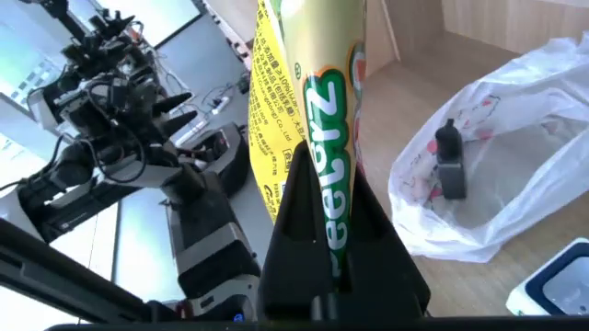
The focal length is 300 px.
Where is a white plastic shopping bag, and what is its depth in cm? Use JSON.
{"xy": [518, 111], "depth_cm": 50.4}
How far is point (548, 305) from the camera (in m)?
0.326
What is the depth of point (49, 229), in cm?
59.6
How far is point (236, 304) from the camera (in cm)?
51.5
